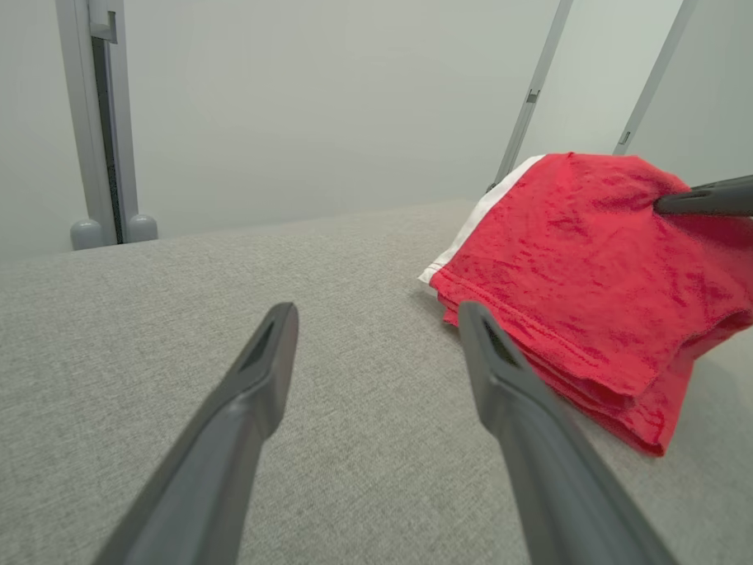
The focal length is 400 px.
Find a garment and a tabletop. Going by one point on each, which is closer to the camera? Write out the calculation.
Garment: pixel (585, 285), depth ≈ 24.5 cm
Tabletop: pixel (105, 342), depth ≈ 21.0 cm
Comparison: 21.0 < 24.5
Closer to the camera: tabletop
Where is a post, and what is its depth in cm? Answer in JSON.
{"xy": [99, 112], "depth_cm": 51.8}
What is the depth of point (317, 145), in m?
0.751
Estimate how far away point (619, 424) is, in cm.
22.8
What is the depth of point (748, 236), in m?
0.235
